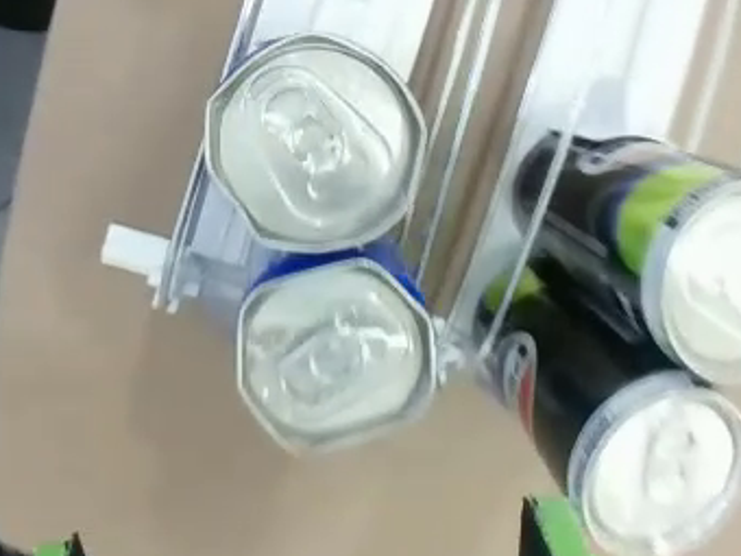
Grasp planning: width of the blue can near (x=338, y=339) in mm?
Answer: I'd estimate 49 mm.
